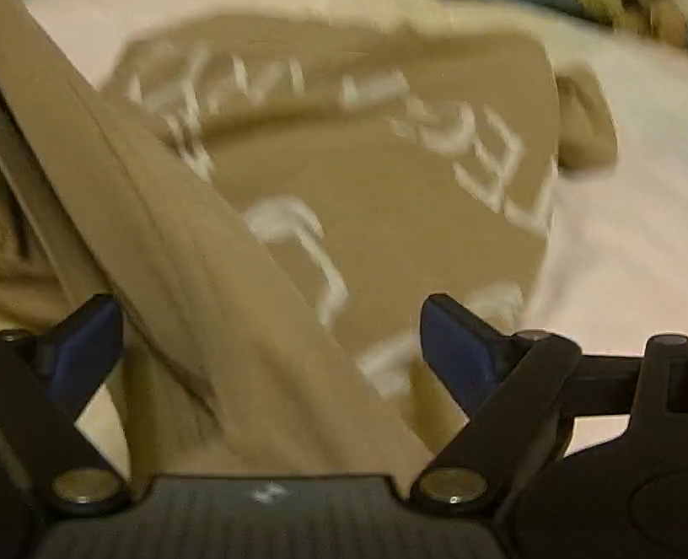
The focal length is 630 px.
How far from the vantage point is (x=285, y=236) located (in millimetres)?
255

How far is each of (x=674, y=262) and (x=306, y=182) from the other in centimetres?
21.2

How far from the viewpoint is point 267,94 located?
0.28 m

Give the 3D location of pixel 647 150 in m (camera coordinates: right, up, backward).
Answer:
(0.216, 0.081, -0.399)

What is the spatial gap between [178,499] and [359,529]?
0.059ft

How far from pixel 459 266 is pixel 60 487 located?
0.23 metres

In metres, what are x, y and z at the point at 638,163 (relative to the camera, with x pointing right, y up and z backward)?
(0.202, 0.070, -0.387)

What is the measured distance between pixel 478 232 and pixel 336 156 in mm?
73

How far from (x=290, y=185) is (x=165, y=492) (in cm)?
21.4

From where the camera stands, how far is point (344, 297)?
24.9 cm

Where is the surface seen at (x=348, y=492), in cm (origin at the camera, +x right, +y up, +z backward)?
(0.1, -2.2, -6.2)

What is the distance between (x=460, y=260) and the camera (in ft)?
0.89

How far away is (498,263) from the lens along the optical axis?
0.909 ft

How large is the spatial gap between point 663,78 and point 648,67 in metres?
0.02

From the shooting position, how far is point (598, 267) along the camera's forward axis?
0.31m

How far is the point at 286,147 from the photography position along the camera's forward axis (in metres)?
0.27

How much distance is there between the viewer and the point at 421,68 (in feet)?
1.03

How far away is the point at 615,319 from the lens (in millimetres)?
283
